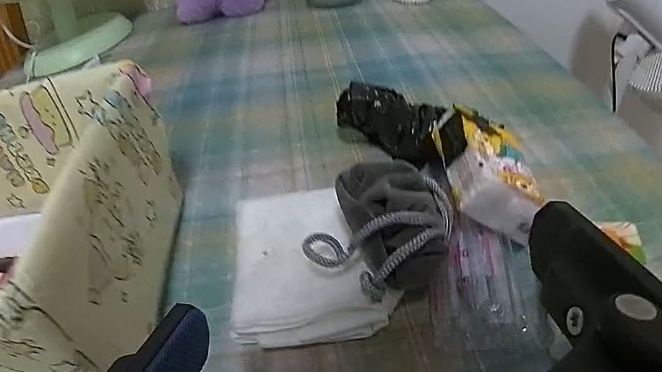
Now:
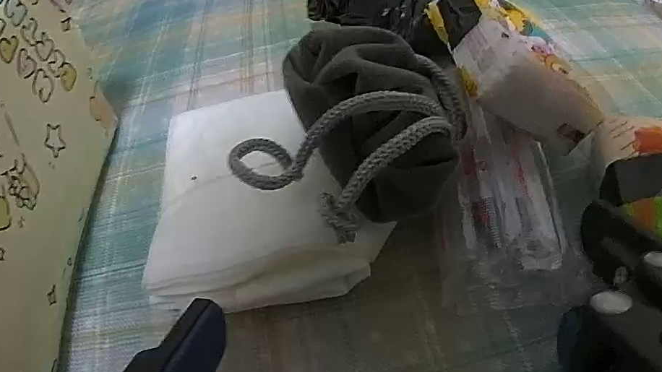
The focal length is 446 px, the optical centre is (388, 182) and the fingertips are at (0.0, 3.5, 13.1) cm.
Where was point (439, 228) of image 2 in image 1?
[434, 295]
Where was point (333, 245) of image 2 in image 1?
[366, 304]
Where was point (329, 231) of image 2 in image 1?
[365, 295]
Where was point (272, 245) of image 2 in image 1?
[324, 303]
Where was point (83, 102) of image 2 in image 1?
[165, 182]
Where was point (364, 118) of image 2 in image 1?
[392, 226]
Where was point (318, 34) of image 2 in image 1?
[362, 166]
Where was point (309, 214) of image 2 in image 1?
[351, 284]
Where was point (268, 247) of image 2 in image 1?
[321, 304]
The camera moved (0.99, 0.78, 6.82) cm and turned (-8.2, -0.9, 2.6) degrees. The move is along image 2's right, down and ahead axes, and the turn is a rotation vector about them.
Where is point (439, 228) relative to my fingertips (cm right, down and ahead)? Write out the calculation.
Same point in image 1: (434, 295)
Lens distortion: small
With the camera's turn undone = (434, 295) rotated by (8.2, 0.9, -2.6) degrees = (443, 227)
Disparity in x = 443 - 439 = 4 px, too small to triangulate
Estimated depth ~ 13.9 cm
Right of the camera = (x - centre x) * depth / focal length = (439 - 388) * 13.9 / 446 = 1.6 cm
Down from the camera = (y - centre y) * depth / focal length = (228 - 182) * 13.9 / 446 = 1.4 cm
Offset = (right, down, depth) - fingertips = (1.6, 1.4, 13.9) - (0.0, 3.5, 13.1) = (1.6, -2.1, 0.8) cm
Between the fingers? maybe
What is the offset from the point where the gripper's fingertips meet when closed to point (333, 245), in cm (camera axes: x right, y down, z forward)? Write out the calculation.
Same point in image 1: (366, 304)
Lens distortion: small
With the camera's turn undone = (366, 304) rotated by (8.2, 0.9, -2.6) degrees = (378, 238)
Disparity in x = 378 - 333 = 45 px
Pixels from centre = 378 - 388 = -10 px
Depth = (focal length * move right - pixels from centre * move ahead) / disparity = (446 * 0.99 - (-10) * 6.82) / 45 = (441.54 - (-68.2)) / 45 = 509.74 / 45 = 11.3 cm
Right of the camera = (x - centre x) * depth / focal length = (333 - 388) * 11.3 / 446 = -1.4 cm
Down from the camera = (y - centre y) * depth / focal length = (245 - 182) * 11.3 / 446 = 1.6 cm
Offset = (right, down, depth) - fingertips = (-1.4, 1.6, 11.3) - (0.0, 3.5, 13.1) = (-1.4, -1.9, -1.8) cm
Between the fingers? no
